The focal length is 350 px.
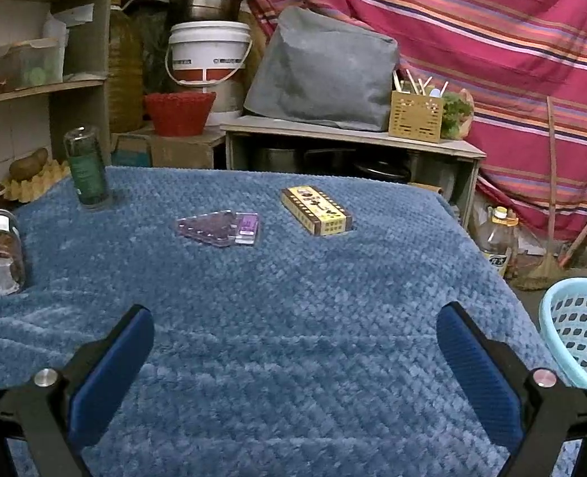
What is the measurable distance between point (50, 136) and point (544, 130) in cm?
188.3

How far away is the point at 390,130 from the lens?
2.966 feet

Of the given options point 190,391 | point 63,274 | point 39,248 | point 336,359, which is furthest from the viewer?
point 39,248

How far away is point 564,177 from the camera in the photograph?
1167 millimetres

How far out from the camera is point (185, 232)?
1.405 ft

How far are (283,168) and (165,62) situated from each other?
0.593 metres

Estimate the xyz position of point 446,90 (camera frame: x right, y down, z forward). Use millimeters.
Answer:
(583, -548, 1128)

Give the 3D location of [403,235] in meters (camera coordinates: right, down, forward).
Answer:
(0.145, -0.002, 0.442)

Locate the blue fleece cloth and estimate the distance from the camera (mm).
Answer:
(292, 397), 217 mm

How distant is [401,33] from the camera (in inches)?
41.56

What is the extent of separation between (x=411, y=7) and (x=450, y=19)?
0.158 metres

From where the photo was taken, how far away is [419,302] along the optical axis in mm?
317

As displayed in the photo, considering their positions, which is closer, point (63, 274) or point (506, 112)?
point (63, 274)

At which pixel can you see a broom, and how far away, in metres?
(542, 272), 1.189 metres

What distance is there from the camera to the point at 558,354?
228mm

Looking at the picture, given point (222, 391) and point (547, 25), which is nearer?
point (222, 391)

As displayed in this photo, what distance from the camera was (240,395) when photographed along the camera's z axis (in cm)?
21.6

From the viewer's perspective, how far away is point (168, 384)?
216 millimetres

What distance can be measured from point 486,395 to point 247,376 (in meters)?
0.187
